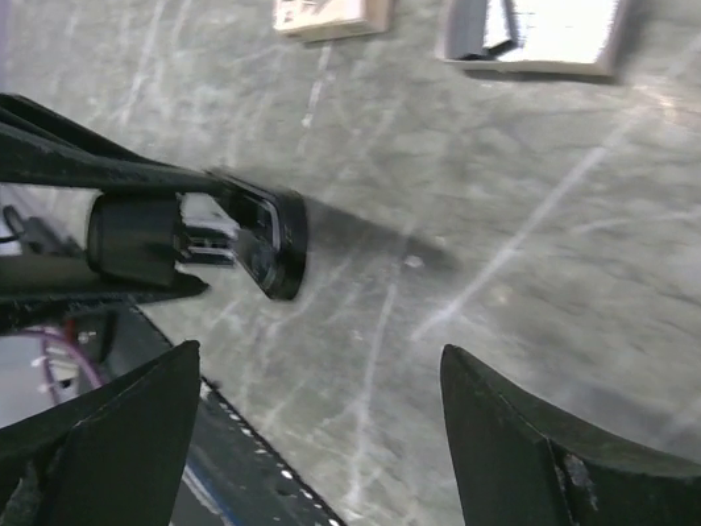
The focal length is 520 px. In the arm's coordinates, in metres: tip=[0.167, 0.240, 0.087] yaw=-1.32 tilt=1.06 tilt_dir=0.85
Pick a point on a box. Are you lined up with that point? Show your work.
Box: pixel (318, 9)
Going straight down, the gripper lands at: (462, 329)
Error right in the picture ≈ -0.061 m
Error up in the picture ≈ 0.134 m
Picture right, in the arm's axes = (cos(yaw), sin(yaw)) = (cos(-1.32), sin(-1.32)) = (0.248, -0.969)
Picture up, in the arm's axes = (-sin(yaw), cos(yaw)) = (0.969, 0.248)
Move = error right · picture right + error up · picture up = -0.061 · (0.248, -0.969) + 0.134 · (0.969, 0.248) = (0.115, 0.092) m
Goal = tip + move = (0.167, 0.240) + (0.115, 0.092) = (0.282, 0.332) m
Length of the move = √(0.115² + 0.092²) = 0.147 m
Lined up (within 0.02 m)? 0.147 ≥ 0.02, so no
